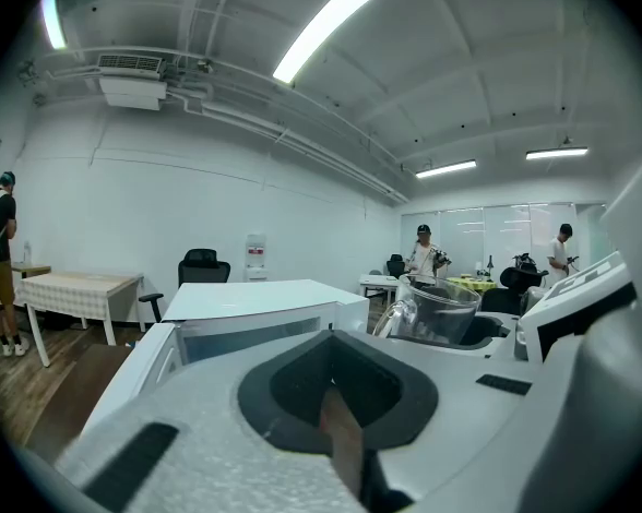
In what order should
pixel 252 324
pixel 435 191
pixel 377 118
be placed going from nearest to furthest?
pixel 252 324 → pixel 377 118 → pixel 435 191

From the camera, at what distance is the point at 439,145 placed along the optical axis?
8.032 ft

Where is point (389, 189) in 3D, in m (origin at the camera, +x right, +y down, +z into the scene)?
(1.539, -1.522, 3.377)

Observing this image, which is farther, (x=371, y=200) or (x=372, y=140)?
(x=371, y=200)

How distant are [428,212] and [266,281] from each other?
4076 mm

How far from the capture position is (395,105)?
2.01 m

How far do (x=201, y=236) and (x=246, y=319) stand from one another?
2.17m

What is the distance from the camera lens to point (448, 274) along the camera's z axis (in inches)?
126.66

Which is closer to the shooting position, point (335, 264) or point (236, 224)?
point (236, 224)

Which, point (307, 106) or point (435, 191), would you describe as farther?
point (435, 191)

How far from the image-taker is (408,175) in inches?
150.63

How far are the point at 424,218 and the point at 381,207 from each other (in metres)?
1.17

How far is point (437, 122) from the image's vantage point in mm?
2136

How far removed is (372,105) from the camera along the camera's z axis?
2111 millimetres

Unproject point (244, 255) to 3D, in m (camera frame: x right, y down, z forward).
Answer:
(-1.080, -0.002, 2.211)

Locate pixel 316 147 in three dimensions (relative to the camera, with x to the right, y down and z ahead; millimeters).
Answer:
(-90, -1652, 2221)

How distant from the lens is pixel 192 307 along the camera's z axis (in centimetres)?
26.1

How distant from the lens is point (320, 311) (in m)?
0.37

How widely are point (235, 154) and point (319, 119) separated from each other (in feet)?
4.74

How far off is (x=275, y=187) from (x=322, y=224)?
1.05 m

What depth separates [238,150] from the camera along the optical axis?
2.03 m

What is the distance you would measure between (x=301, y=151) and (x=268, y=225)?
4.179 feet

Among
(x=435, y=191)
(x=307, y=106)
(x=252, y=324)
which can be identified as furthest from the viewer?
(x=435, y=191)
